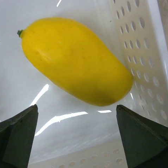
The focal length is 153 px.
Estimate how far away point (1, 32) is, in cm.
17.1
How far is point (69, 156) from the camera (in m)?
0.210
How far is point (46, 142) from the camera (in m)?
0.207
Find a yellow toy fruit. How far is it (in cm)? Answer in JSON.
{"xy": [76, 59], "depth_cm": 12.9}
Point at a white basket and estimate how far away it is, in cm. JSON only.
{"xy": [141, 45], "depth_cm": 11.9}
